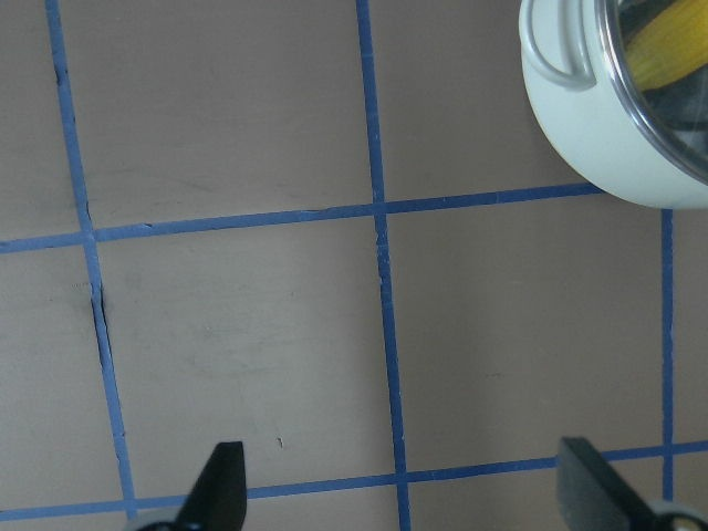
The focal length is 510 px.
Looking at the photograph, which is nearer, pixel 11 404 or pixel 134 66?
pixel 134 66

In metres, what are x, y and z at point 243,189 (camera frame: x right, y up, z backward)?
(-0.094, 0.061, -0.418)

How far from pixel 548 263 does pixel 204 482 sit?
0.372 meters

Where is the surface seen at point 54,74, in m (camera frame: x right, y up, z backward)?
(-0.240, 0.150, -0.403)

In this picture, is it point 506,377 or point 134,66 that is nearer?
point 134,66

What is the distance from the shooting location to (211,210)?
420 millimetres

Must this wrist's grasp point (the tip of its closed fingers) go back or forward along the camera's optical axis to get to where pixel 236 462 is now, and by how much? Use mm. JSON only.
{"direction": "back", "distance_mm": 25}

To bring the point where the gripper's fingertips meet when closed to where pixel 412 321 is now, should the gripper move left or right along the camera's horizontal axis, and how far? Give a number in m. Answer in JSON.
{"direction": "right", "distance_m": 0.034}

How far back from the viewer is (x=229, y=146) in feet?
1.356

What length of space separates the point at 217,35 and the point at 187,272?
19.1 centimetres

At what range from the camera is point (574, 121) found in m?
0.338

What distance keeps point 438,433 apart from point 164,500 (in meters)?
0.250

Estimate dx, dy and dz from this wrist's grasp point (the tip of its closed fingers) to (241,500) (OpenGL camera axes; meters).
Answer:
(-0.044, -0.007, 0.019)

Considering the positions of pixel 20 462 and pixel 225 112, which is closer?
pixel 225 112

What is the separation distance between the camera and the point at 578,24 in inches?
11.44

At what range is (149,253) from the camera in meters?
0.423

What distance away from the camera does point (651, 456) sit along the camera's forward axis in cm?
45.7

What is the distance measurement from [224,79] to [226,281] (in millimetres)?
163

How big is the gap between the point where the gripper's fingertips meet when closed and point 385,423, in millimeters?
298

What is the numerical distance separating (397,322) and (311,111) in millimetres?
188

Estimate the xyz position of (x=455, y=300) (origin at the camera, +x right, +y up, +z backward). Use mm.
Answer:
(82, -30, -435)

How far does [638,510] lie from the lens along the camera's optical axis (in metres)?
0.110

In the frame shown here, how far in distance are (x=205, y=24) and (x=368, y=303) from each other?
25.8 cm

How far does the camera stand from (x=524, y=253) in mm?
431

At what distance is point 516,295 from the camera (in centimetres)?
43.5
